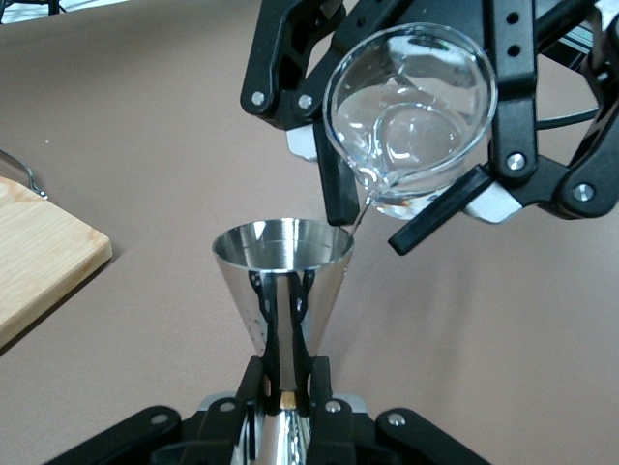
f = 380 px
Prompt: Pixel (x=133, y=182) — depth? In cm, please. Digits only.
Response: 30.4

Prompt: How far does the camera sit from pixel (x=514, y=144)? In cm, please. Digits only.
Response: 12.8

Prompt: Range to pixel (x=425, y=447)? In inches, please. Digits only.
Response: 3.8

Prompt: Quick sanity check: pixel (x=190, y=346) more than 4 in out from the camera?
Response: Yes.

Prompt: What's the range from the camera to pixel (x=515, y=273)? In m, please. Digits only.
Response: 0.366

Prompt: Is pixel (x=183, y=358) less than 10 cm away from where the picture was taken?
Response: No.

